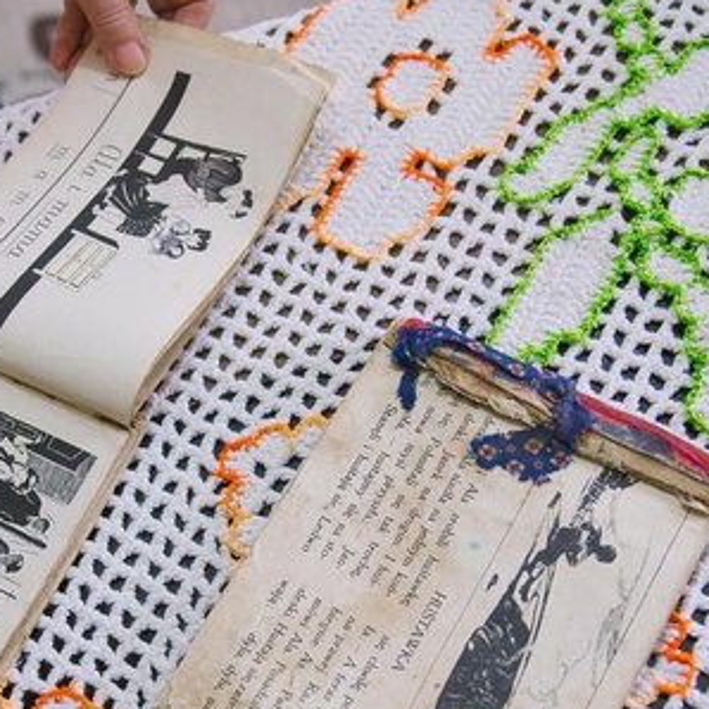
I'd like the distance from the camera to the blue yarn thread at pixel <503, 446>. Use cm.
66 cm
Give me the range from the camera to the old book page at pixel <412, 679>. Use cm.
63 cm
dist the blue yarn thread at pixel <503, 446> to the old book page at pixel <412, 679>? Use cm.
10 cm
How far into the scene is the point at <24, 576>, counting from the camera? Use cm.
67 cm
Range to the point at <136, 310>? Use cm.
69 cm
Give me the direct distance from the small booklet at pixel <1, 415> to the point at <189, 239>. Use cm.
11 cm
Distance of the small booklet at pixel <1, 415> from the lens? Use cm.
69 cm
